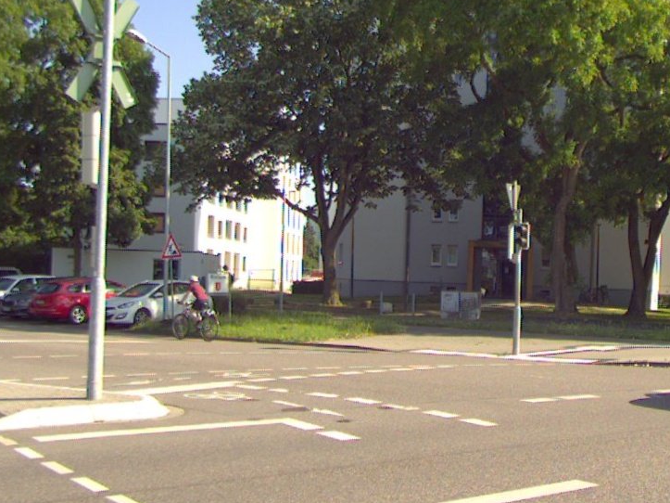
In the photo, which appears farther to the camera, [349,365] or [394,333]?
[394,333]

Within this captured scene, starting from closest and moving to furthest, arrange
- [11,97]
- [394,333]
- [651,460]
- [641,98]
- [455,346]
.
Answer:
[651,460] < [455,346] < [394,333] < [641,98] < [11,97]

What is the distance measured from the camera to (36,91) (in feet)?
193

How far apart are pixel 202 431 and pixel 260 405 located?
1.96m

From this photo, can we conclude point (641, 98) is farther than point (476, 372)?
Yes

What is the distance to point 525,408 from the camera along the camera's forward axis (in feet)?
35.5

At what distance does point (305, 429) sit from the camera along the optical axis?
9.19m

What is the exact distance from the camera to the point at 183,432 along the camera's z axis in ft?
29.1

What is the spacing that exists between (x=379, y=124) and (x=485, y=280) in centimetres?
2843

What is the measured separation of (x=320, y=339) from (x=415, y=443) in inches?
618

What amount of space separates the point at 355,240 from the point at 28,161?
19.5m

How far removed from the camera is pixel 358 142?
144 ft

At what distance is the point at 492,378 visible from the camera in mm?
14490

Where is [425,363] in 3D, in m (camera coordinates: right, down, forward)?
(1.76, 2.05, 17.29)

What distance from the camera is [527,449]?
838cm

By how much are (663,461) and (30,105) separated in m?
56.6

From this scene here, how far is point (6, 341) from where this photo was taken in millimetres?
20271

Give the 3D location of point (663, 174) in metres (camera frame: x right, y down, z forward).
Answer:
(12.17, -2.73, 32.99)

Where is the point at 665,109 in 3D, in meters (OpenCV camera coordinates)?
(11.43, -4.68, 30.88)

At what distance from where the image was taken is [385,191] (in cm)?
5670

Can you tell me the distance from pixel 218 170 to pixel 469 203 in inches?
772

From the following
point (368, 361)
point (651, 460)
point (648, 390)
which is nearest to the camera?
point (651, 460)
